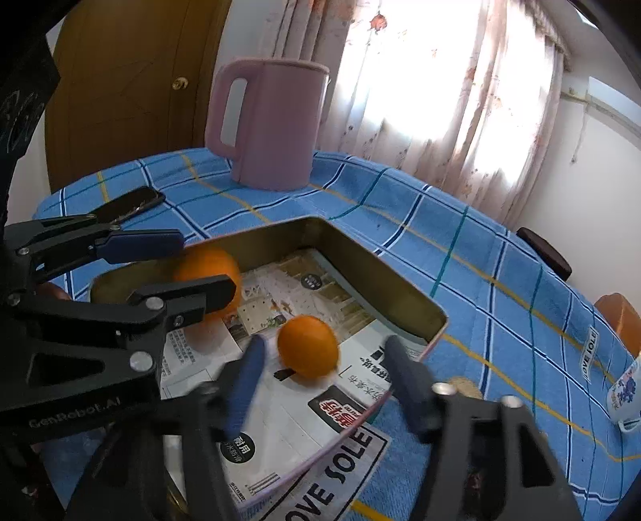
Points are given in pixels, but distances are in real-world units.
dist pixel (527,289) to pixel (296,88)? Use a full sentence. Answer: The distance separating pixel (527,289) and pixel (296,88) is roughly 44.3 cm.
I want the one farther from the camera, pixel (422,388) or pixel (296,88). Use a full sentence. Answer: Seen from the camera, of pixel (422,388) and pixel (296,88) the further one is pixel (296,88).
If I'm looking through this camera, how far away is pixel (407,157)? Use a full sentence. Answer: The distance between the camera and pixel (407,157) comes out to 110.2 cm.
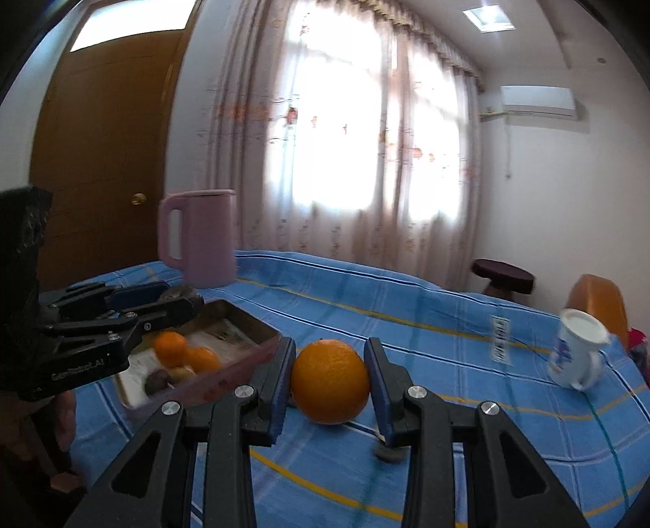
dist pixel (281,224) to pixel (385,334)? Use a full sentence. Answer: The distance separating pixel (281,224) and pixel (385,334) is roughly 95.0 cm.
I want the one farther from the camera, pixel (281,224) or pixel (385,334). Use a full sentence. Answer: Seen from the camera, of pixel (281,224) and pixel (385,334) the further one is pixel (281,224).
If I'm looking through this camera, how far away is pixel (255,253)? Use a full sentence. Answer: The distance between the camera and pixel (255,253) comes out to 62.1 cm.
